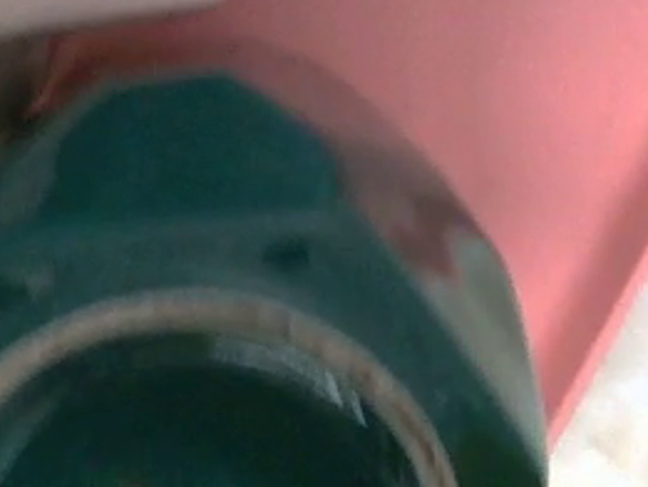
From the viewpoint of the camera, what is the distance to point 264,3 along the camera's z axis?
18.3 centimetres

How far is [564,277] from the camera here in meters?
0.20

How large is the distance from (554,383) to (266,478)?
0.12 m

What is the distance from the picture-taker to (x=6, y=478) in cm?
8.6

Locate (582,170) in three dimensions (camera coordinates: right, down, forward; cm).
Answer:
(5.0, -1.5, 19.7)

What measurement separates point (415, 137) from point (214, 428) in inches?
4.46

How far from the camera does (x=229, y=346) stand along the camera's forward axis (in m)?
0.09

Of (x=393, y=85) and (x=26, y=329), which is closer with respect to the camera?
(x=26, y=329)

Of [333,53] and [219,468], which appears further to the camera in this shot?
[333,53]

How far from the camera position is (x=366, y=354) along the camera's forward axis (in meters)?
0.09

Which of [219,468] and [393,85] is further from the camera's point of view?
[393,85]

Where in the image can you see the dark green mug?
[189, 192]

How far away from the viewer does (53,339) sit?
0.08 metres

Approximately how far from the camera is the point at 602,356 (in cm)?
20.2

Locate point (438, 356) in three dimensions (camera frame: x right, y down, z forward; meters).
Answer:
(0.010, 0.010, 0.091)

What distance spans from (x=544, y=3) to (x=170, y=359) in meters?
0.13

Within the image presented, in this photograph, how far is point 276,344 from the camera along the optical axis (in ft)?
0.29
